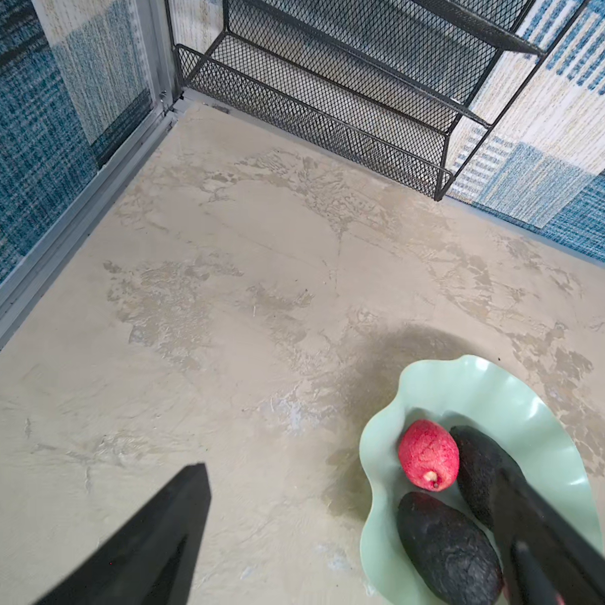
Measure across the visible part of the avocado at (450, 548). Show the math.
True size ≈ 5.9 cm
Opposite edges: (416, 570), (481, 529)
Size in pixels = √((481 - 416)² + (570 - 529)²) = 77 px
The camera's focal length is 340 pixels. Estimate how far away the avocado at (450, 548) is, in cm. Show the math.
Depth = focal length × true size / size in pixels = 340 × 5.9 / 77 = 26.1 cm
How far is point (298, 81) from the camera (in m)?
0.456
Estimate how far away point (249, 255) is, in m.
0.397
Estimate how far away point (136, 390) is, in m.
0.303
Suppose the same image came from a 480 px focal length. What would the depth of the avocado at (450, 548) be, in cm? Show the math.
Depth = focal length × true size / size in pixels = 480 × 5.9 / 77 = 36.8 cm
